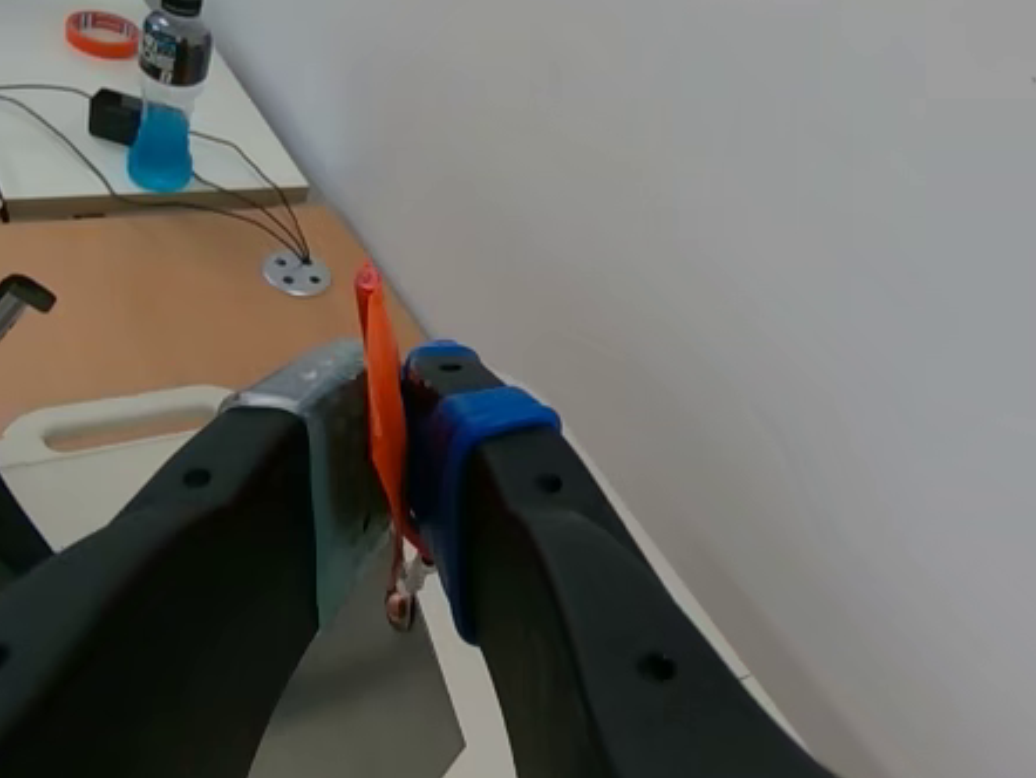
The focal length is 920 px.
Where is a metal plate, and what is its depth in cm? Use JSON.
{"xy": [296, 277], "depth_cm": 98.3}
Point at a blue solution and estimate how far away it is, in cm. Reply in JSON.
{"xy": [160, 162], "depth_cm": 98.6}
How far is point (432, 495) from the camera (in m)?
0.110
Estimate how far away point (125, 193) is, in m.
0.969
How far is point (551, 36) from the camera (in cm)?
77.5
